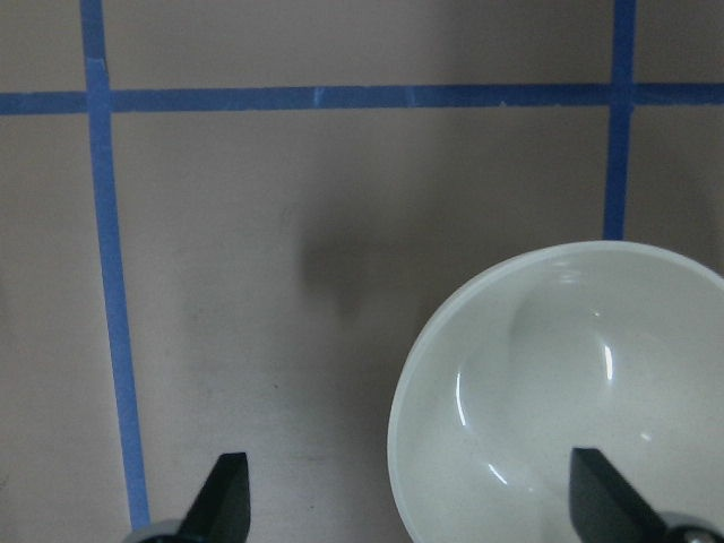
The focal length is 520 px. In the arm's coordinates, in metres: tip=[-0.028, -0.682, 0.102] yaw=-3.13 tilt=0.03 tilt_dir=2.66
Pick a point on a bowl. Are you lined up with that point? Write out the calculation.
Bowl: pixel (586, 344)
Where the gripper would land: (387, 367)
Offset right in the image: about 0.094 m
Offset up in the image: about 0.011 m
Image right, in the arm's axes = (cos(yaw), sin(yaw)) = (cos(-3.13), sin(-3.13)) = (-1.000, -0.012)
Image up, in the arm's axes = (-sin(yaw), cos(yaw)) = (0.012, -1.000)
Move = offset right * image right + offset up * image up = 0.094 * (-1.000, -0.012) + 0.011 * (0.012, -1.000) = (-0.094, -0.012) m
New position = tip + move = (-0.028, -0.682) + (-0.094, -0.012) = (-0.122, -0.694) m
Distance to move = sqrt((-0.094)^2 + (-0.012)^2) = 0.095 m
Lined up (within 0.02 m)? 0.095 >= 0.02, so no
